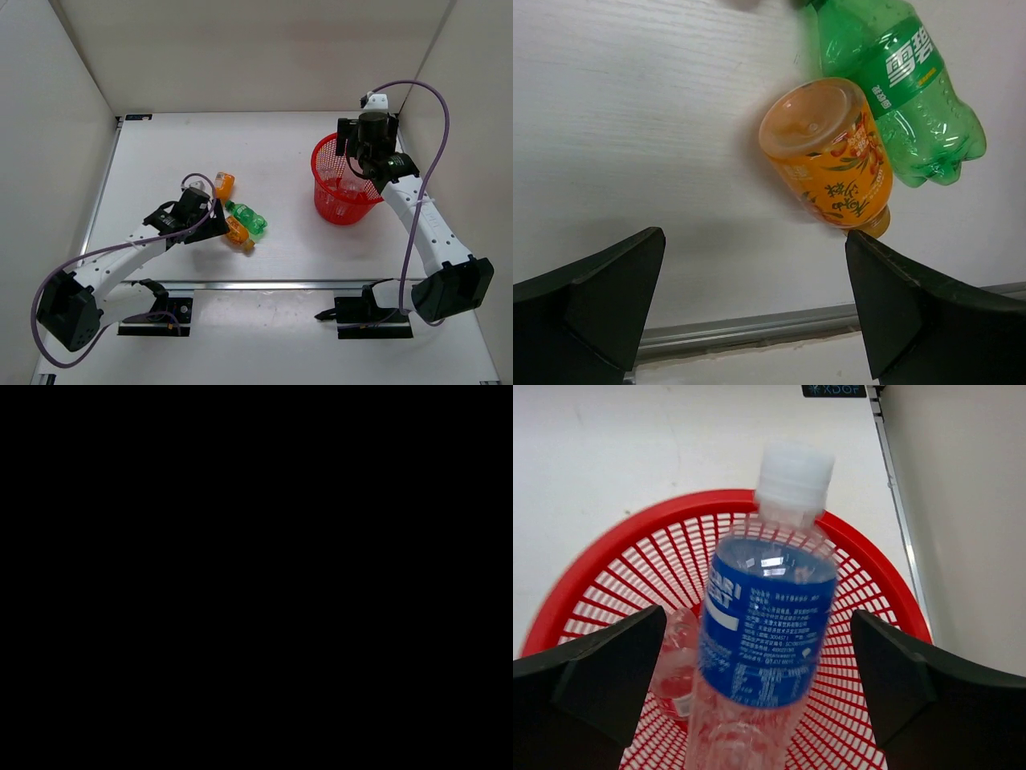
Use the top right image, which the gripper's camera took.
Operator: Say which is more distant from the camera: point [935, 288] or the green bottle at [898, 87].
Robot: The green bottle at [898, 87].
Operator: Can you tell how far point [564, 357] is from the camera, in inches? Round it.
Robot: 3 inches.
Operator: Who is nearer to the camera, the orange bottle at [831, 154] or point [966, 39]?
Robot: The orange bottle at [831, 154].
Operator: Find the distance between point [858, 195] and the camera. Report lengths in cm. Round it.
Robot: 19 centimeters.
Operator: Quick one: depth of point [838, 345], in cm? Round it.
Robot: 31 centimeters.
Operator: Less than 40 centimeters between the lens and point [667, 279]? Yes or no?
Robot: Yes.
